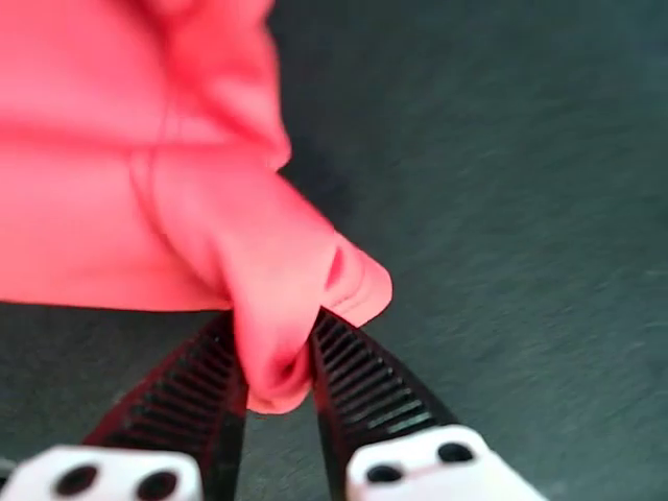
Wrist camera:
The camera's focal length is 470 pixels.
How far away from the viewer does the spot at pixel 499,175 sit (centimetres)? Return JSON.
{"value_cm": 13.3}
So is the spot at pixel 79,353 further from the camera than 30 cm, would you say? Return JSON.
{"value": false}
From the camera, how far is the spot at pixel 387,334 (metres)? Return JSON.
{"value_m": 0.169}
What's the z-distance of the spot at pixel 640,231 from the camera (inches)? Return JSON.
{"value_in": 5.7}
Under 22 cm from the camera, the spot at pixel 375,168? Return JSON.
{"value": true}
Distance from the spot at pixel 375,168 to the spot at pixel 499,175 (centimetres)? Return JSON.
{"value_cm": 3.5}
